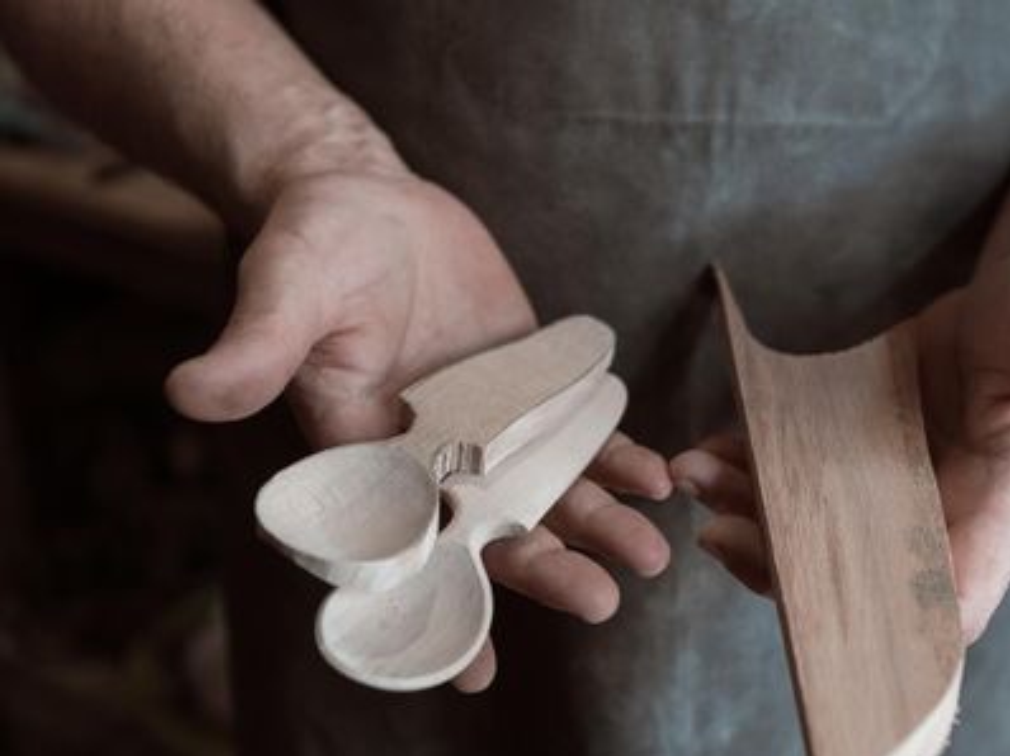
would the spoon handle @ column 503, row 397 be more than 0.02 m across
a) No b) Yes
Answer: b) Yes
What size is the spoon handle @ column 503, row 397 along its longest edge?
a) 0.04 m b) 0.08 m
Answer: b) 0.08 m
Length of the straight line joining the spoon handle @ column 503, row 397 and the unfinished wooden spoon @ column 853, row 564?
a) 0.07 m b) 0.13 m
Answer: b) 0.13 m
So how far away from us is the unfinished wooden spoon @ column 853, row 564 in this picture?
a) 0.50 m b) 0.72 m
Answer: b) 0.72 m
